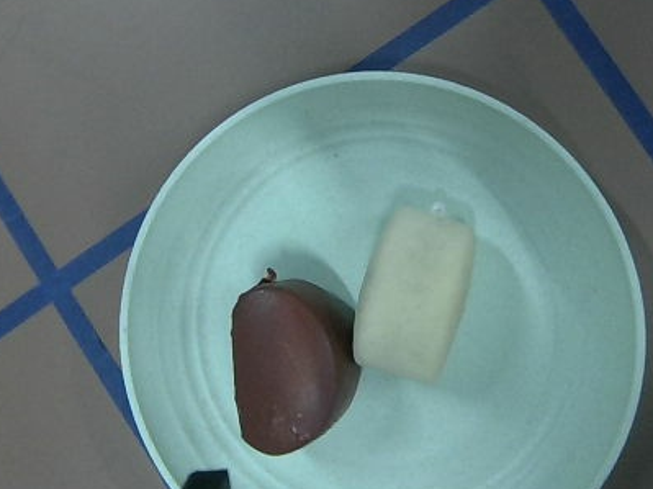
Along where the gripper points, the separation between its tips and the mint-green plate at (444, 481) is 13.8 cm.
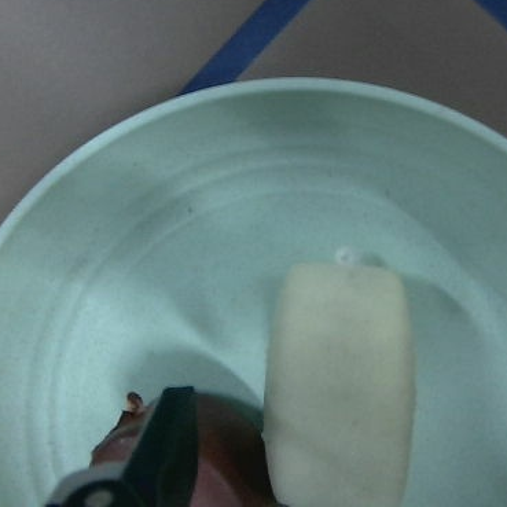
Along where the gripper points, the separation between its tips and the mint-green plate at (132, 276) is 3.2 cm.
